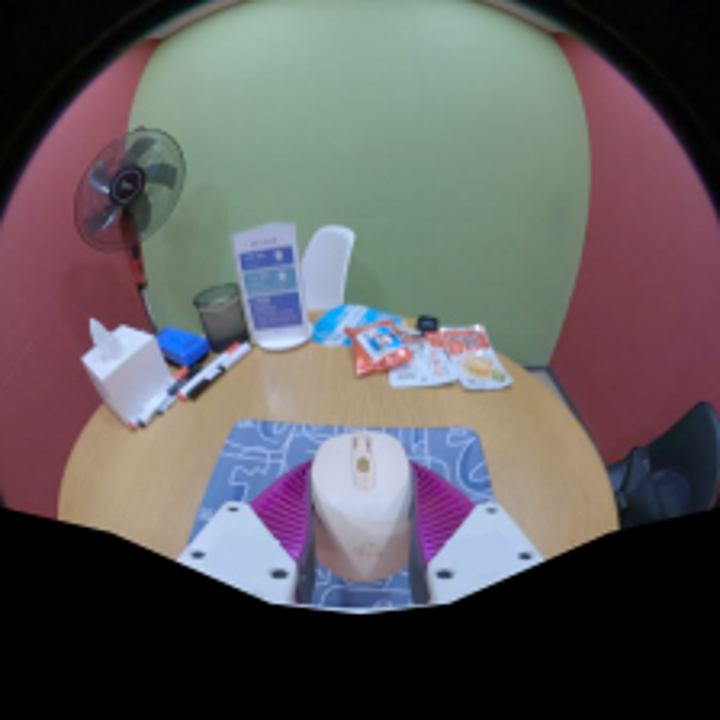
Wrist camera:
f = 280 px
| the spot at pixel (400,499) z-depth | 116 mm |
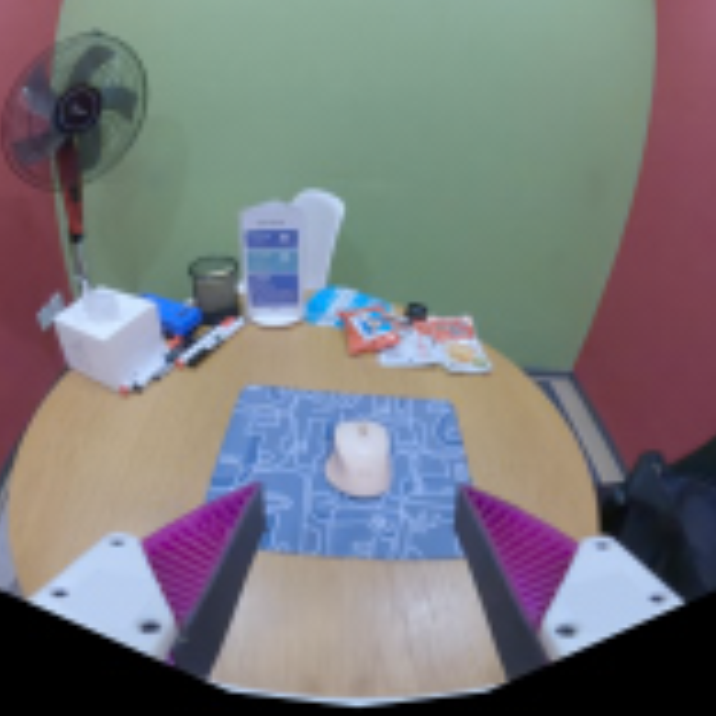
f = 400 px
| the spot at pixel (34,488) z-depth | 352 mm |
